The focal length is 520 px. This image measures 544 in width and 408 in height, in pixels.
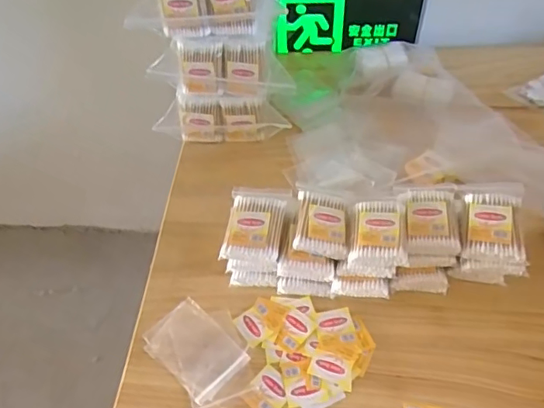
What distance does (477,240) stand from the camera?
52.4 centimetres

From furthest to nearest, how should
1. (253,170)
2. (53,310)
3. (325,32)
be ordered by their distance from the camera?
(53,310)
(325,32)
(253,170)

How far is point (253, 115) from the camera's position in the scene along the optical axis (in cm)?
69.2

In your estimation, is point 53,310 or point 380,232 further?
point 53,310

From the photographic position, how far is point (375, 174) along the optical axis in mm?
650

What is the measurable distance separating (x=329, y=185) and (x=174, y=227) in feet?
0.65

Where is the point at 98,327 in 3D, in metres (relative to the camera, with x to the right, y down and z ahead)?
(-0.360, 0.257, 1.071)

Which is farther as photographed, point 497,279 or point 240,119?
point 240,119

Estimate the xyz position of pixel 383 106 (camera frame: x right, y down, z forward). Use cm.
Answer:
(15.1, -13.2, 71.7)

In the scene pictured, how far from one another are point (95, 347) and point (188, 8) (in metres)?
0.73

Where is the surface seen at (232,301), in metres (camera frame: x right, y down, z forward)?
(-0.044, 0.107, 0.573)

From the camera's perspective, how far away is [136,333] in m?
0.56

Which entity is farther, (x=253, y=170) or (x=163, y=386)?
(x=253, y=170)

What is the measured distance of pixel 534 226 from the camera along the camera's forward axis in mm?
602

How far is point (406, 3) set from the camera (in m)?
0.79

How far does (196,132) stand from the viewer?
714 millimetres

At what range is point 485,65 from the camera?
836 millimetres

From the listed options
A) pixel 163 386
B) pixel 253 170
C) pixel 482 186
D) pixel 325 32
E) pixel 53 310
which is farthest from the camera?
pixel 53 310

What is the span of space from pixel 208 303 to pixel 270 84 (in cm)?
28.3

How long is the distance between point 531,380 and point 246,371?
0.27 meters

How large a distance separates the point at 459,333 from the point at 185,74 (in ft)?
1.44

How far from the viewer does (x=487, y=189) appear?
56.5 centimetres

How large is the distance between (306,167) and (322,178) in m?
0.03
